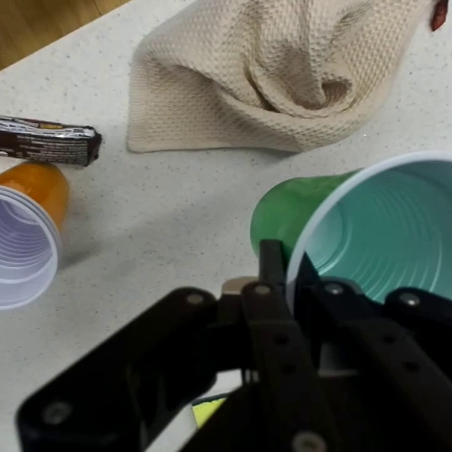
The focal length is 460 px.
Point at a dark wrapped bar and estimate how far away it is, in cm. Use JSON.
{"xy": [23, 140], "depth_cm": 39.9}
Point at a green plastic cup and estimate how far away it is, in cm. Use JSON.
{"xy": [410, 233], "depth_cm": 22.3}
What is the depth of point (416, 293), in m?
0.122
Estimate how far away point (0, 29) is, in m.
1.100
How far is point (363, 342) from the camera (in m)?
0.097
